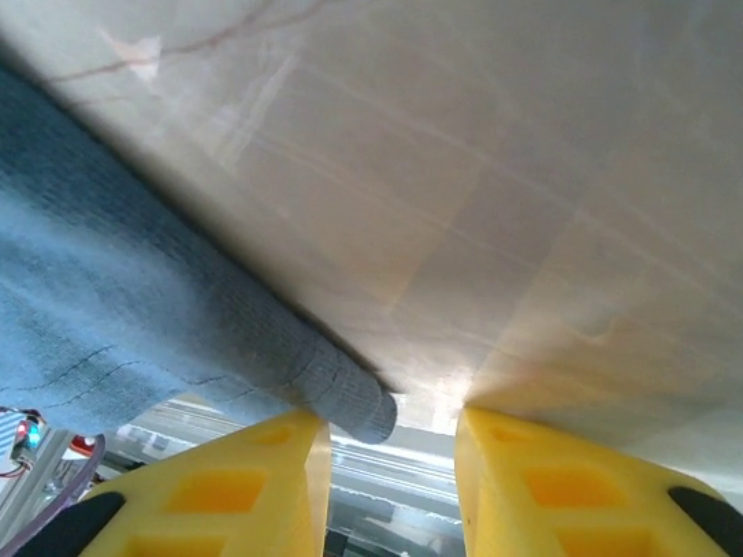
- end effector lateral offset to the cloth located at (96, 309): left 40 mm
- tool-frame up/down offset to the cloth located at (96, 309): up 31 mm
